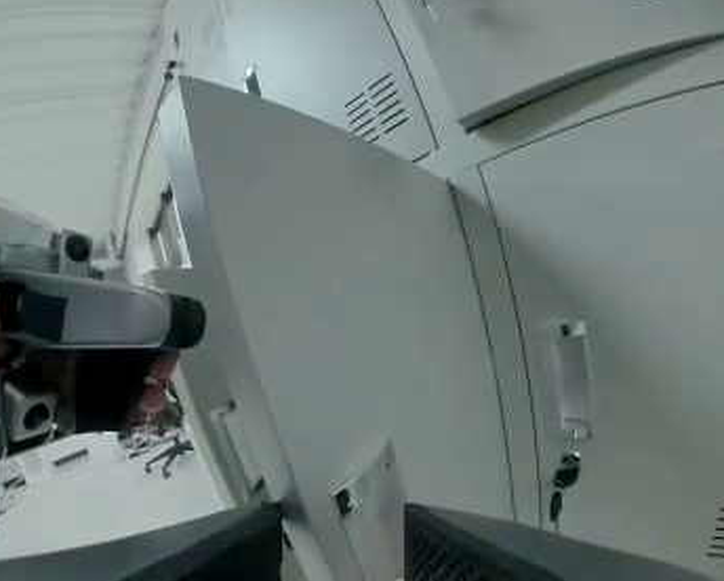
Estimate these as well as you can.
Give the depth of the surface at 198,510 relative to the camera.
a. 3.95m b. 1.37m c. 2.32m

b.

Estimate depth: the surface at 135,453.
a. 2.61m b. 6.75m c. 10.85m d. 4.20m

a.

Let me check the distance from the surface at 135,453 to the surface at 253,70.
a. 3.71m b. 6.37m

a.

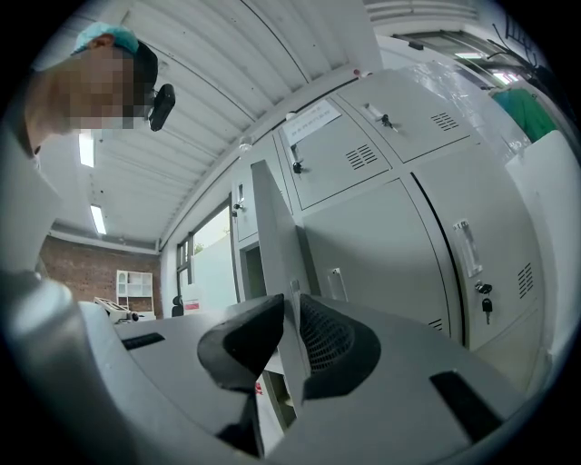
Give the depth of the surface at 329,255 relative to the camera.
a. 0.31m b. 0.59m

a.

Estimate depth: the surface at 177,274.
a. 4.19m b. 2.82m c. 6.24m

b.

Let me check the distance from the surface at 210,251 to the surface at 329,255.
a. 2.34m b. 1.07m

a.

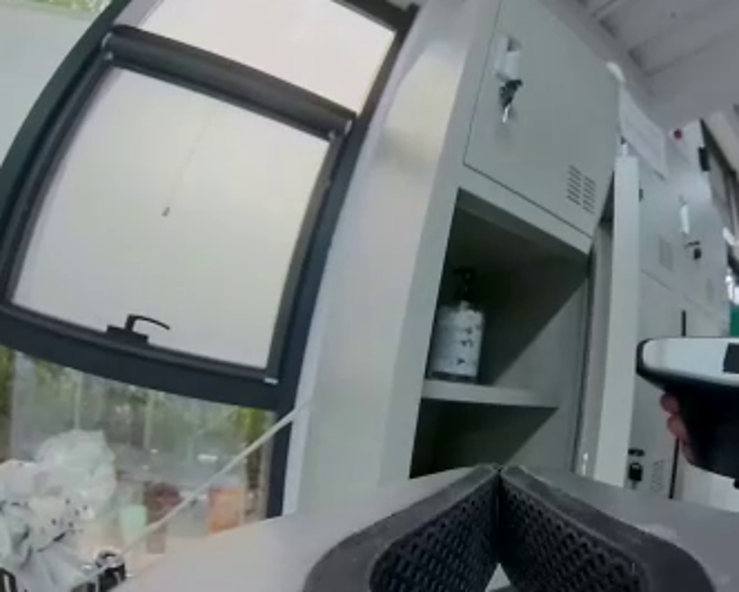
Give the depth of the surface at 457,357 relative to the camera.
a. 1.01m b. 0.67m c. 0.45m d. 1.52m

c.

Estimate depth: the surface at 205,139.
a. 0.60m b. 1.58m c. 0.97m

c.

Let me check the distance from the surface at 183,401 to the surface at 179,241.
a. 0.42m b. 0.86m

a.

